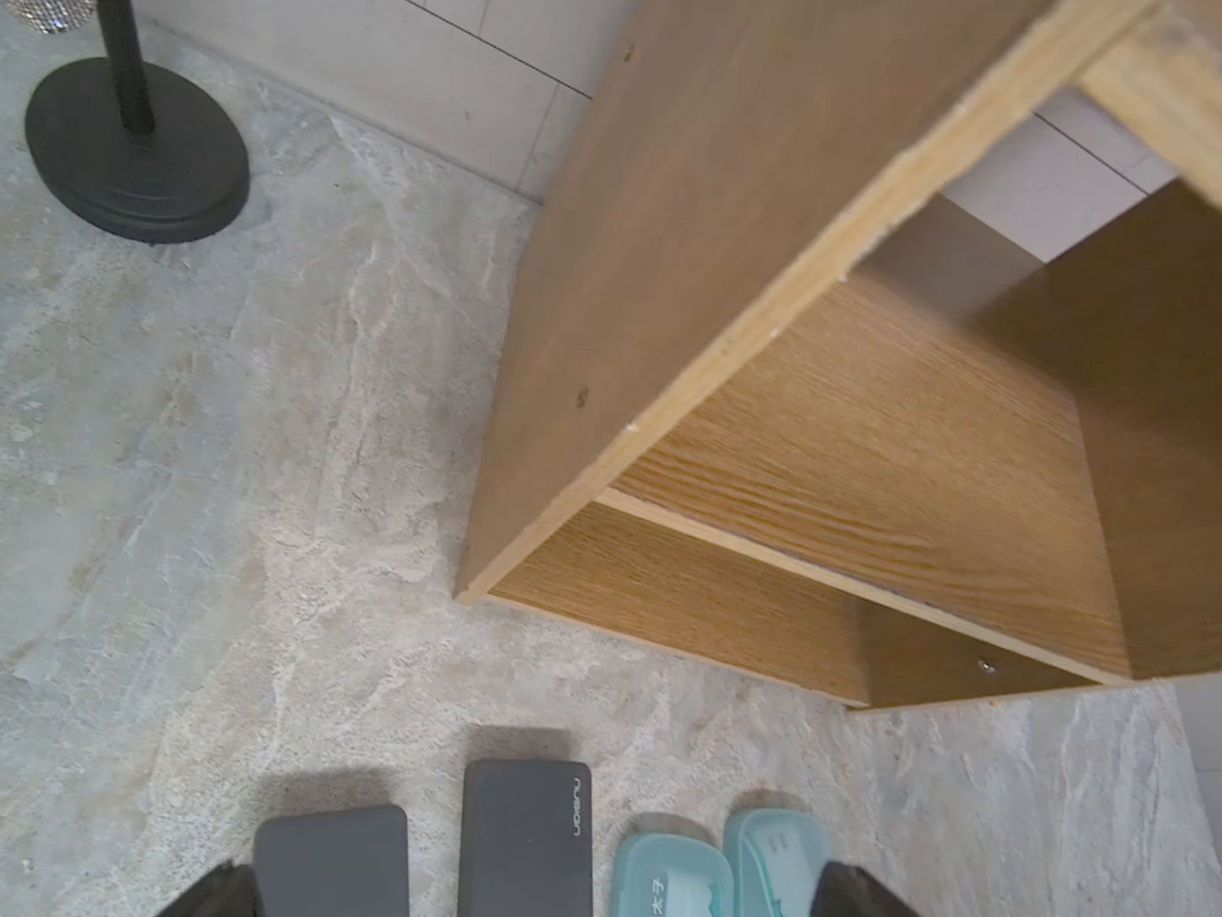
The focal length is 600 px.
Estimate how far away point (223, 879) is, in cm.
8.5
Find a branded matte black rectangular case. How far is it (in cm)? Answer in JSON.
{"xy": [525, 883], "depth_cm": 30.3}
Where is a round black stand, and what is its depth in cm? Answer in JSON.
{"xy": [137, 147], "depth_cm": 34.3}
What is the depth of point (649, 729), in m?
0.38
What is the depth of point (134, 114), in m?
0.33
